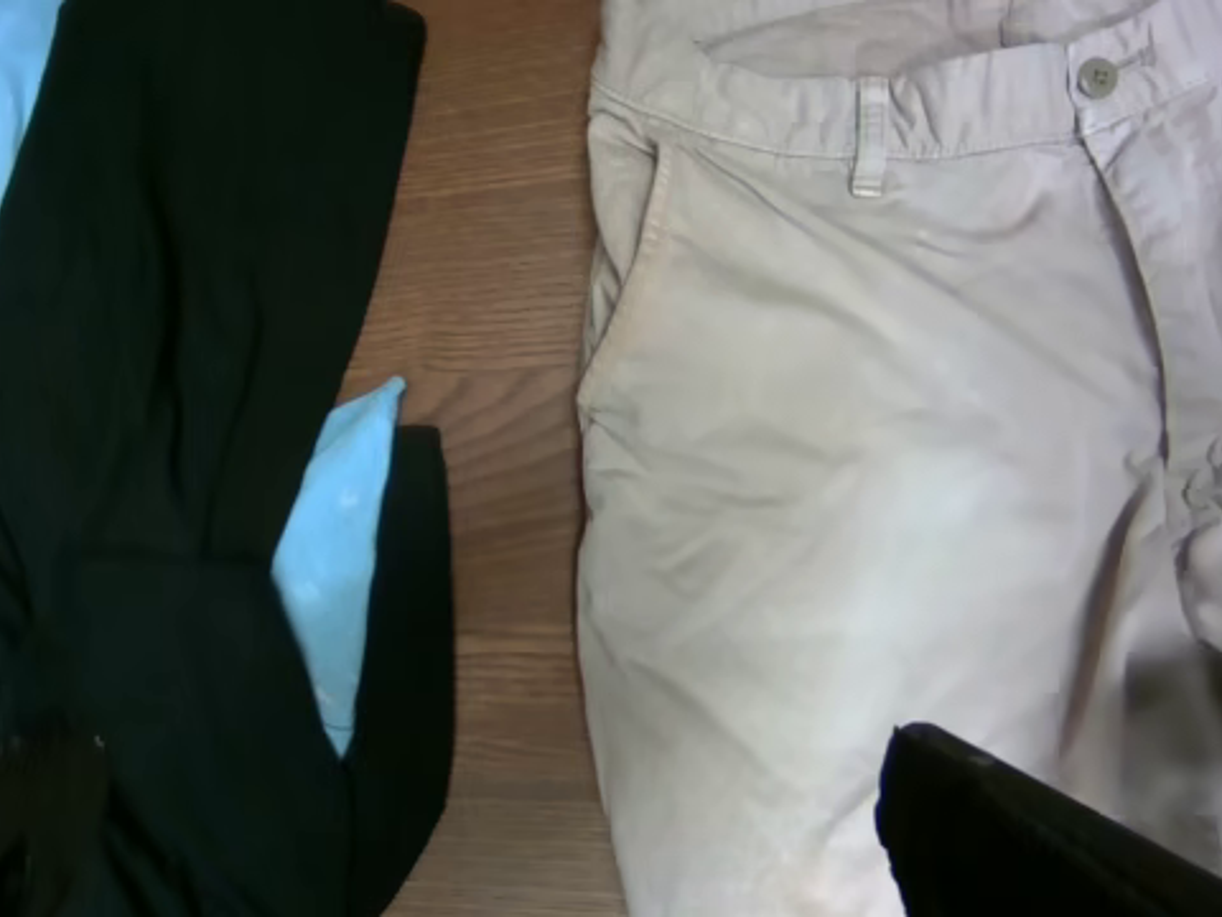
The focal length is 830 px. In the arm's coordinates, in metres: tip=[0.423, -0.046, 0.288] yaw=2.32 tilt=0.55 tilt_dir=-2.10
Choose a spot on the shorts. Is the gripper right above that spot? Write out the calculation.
Shorts: pixel (871, 513)
Going straight down, the gripper lands at: (597, 575)
Gap right in the image ≈ 0.122 m
Gap up in the image ≈ 0.031 m
Image right, in the arm's axes = (cos(yaw), sin(yaw)) = (cos(2.32), sin(2.32)) = (-0.681, 0.732)
Image up, in the arm's axes = (-sin(yaw), cos(yaw)) = (-0.732, -0.681)
Move = gap right × image right + gap up × image up = 0.122 × (-0.681, 0.732) + 0.031 × (-0.732, -0.681) = (-0.106, 0.068) m
Target = tip + move = (0.423, -0.046) + (-0.106, 0.068) = (0.317, 0.022) m
Length of the move = √((-0.106)² + 0.068²) = 0.126 m
Lined up (within 0.02 m)? 0.126 ≥ 0.02, so no
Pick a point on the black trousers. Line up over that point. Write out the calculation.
Black trousers: pixel (161, 459)
Going straight down, the gripper lands at: (597, 575)
Gap right in the image ≈ -0.204 m
Gap up in the image ≈ 0.052 m
Image right, in the arm's axes = (cos(yaw), sin(yaw)) = (cos(2.32), sin(2.32)) = (-0.681, 0.732)
Image up, in the arm's axes = (-sin(yaw), cos(yaw)) = (-0.732, -0.681)
Move = gap right × image right + gap up × image up = -0.204 × (-0.681, 0.732) + 0.052 × (-0.732, -0.681) = (0.101, -0.185) m
Target = tip + move = (0.423, -0.046) + (0.101, -0.185) = (0.524, -0.231) m
Length of the move = √(0.101² + (-0.185)²) = 0.211 m
Lined up already (within 0.02 m)? 0.211 ≥ 0.02, so no
